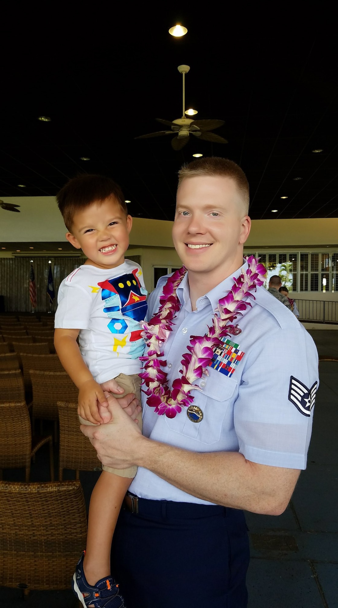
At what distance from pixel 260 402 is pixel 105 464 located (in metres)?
0.53

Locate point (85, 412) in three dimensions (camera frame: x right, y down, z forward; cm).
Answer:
(-27, 35, 126)

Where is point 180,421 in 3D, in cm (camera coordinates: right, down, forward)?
(4, 37, 123)

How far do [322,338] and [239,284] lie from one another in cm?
1292

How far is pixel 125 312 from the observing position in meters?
1.56

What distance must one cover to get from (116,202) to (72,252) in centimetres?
1852

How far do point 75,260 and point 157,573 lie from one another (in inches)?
792

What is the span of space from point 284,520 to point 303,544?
27 centimetres

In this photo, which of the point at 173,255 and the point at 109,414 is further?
the point at 173,255

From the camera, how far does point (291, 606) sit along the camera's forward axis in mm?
1992

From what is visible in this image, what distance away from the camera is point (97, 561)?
1260mm

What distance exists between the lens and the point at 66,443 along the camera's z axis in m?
2.54

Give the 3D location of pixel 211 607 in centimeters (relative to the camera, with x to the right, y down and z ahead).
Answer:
(13, 90, 117)

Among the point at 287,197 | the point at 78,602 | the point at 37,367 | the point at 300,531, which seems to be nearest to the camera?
the point at 78,602

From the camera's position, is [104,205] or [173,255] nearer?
[104,205]

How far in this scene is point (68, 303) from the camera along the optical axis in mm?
1471

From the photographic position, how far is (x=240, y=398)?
1.11m

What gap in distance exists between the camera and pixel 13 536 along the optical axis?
1.44 meters

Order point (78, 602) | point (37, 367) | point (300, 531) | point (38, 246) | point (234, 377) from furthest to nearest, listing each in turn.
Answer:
point (38, 246), point (37, 367), point (300, 531), point (78, 602), point (234, 377)

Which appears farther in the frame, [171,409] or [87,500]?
[87,500]

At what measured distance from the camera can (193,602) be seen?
3.82ft

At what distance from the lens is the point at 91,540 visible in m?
1.27

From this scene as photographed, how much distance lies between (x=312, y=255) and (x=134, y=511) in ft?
59.9
